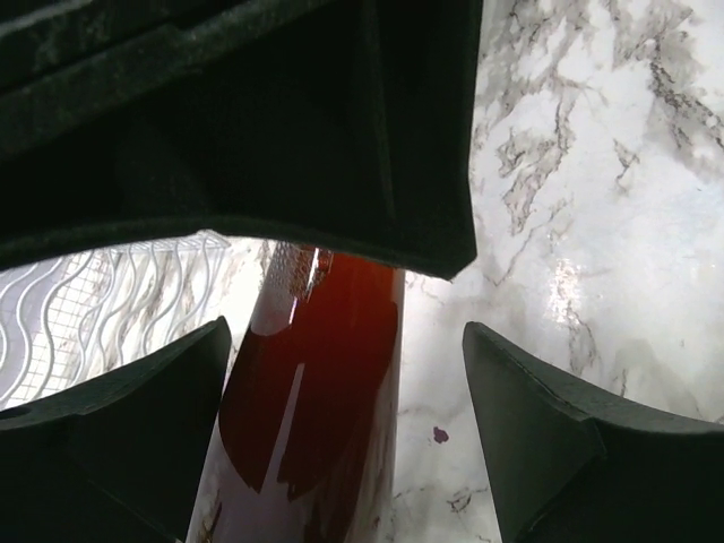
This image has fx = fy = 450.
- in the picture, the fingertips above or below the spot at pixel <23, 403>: above
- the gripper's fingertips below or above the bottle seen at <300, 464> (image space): above
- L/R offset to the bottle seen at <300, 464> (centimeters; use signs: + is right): -1.0
